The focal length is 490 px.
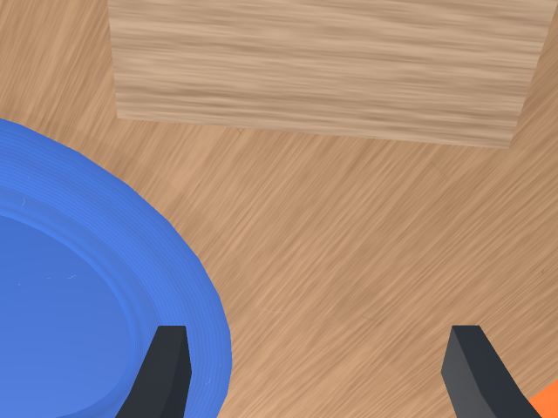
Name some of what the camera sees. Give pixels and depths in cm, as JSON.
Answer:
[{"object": "block", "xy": [331, 65], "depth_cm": 11.0}]

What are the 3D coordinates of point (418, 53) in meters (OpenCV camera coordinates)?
(0.031, -0.035, 0.109)

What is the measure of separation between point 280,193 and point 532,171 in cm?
9.0

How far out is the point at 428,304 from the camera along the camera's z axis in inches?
8.08

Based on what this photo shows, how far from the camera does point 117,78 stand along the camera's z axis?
0.112m

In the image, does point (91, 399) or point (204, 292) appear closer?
point (204, 292)

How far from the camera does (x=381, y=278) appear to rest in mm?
199

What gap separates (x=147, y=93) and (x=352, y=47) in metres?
0.048

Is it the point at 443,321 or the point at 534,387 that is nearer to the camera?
the point at 443,321

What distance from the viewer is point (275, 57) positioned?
0.359 feet

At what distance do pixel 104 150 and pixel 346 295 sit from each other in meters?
0.110

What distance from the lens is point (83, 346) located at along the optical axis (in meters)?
0.212

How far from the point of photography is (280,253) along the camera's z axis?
19.3 centimetres

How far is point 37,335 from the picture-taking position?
0.686 ft

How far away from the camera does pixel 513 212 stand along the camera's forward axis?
0.183m

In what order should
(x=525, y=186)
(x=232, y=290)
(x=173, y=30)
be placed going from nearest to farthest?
(x=173, y=30), (x=525, y=186), (x=232, y=290)

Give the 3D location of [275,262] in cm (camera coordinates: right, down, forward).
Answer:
(-0.2, 2.1, 19.5)
